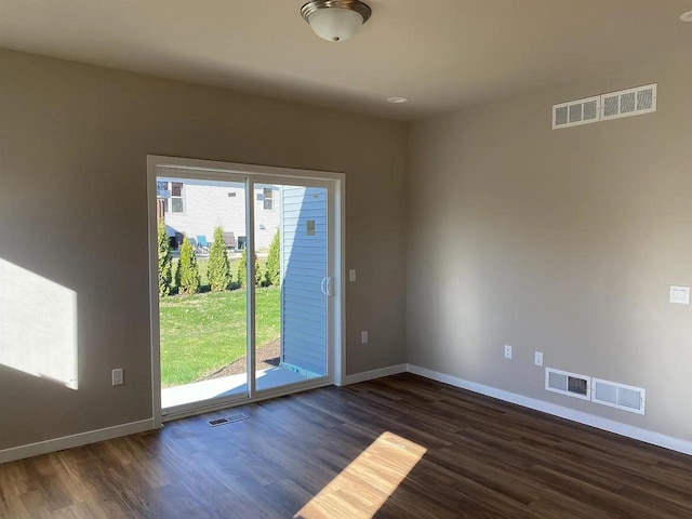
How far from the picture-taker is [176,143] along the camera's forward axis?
155 inches

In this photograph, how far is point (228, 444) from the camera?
3.57m

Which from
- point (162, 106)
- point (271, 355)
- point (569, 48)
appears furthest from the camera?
point (271, 355)

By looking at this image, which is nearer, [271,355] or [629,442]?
[629,442]

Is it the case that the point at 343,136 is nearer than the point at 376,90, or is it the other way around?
the point at 376,90

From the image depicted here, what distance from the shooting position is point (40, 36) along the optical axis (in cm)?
303

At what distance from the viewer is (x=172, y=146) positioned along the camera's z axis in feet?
12.8

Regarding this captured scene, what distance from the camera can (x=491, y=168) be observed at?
4.64 m

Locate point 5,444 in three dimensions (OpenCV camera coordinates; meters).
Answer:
(-2.27, 1.24, 3.30)

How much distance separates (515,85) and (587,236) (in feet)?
4.47

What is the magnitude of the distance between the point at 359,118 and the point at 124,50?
242cm

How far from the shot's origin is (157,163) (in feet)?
12.6

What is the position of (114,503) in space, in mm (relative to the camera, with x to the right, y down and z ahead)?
(-1314, 1381, 2799)

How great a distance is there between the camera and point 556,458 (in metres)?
3.36

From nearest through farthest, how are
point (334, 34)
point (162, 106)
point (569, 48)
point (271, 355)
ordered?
point (334, 34), point (569, 48), point (162, 106), point (271, 355)

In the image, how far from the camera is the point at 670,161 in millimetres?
3473

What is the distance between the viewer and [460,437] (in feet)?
12.2

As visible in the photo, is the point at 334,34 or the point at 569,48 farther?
the point at 569,48

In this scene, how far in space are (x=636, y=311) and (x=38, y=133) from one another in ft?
14.6

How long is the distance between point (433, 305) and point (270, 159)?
2268 mm

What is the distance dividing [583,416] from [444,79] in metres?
2.93

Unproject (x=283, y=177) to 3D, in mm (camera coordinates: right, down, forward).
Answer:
(-579, -760, 4602)

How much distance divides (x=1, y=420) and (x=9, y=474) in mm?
364
